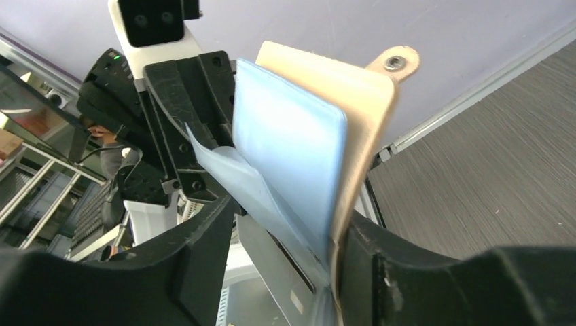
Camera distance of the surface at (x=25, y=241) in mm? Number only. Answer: 2944
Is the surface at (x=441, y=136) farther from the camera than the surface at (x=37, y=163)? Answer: no
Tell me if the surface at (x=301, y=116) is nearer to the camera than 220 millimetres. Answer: yes
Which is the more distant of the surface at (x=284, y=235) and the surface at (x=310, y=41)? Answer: surface at (x=310, y=41)
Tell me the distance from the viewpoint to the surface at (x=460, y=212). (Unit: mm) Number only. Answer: 463
